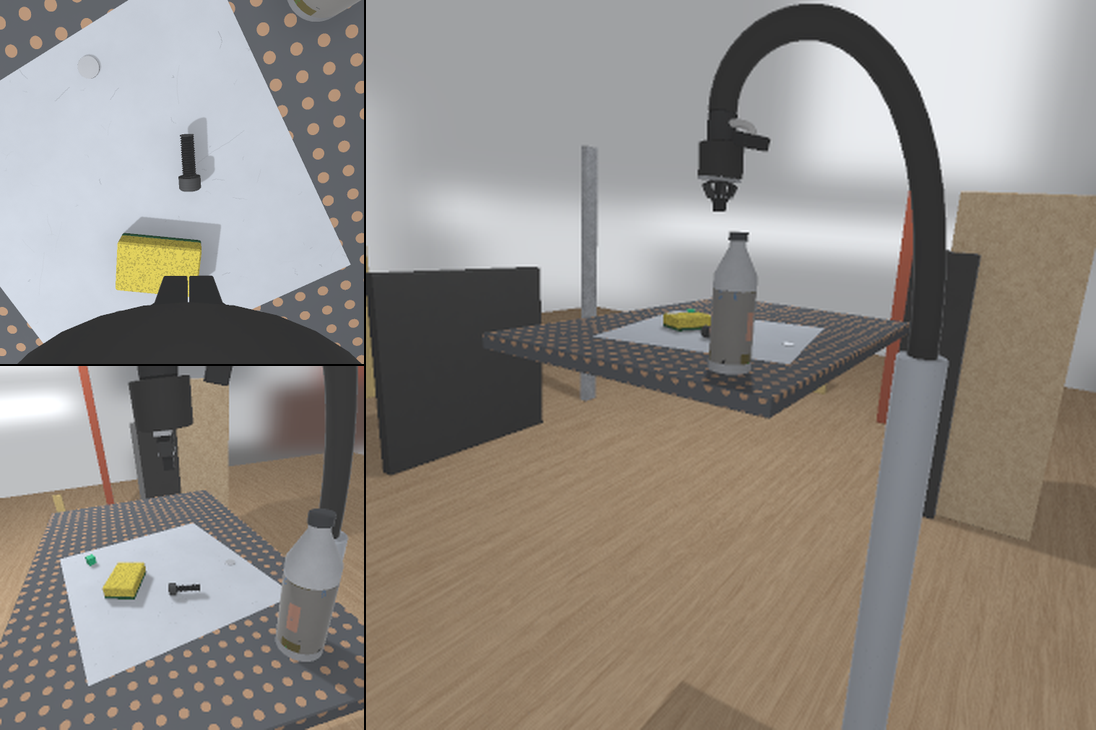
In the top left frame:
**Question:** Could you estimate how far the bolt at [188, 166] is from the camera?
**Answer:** 34.1 cm

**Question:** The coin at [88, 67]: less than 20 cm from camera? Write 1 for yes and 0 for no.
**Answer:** 0

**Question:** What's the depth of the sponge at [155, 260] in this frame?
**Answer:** 36.1 cm

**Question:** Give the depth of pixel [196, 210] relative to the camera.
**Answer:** 37.3 cm

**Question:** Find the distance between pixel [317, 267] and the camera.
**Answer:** 38.6 cm

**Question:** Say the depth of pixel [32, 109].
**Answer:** 35.0 cm

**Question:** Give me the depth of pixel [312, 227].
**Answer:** 37.3 cm

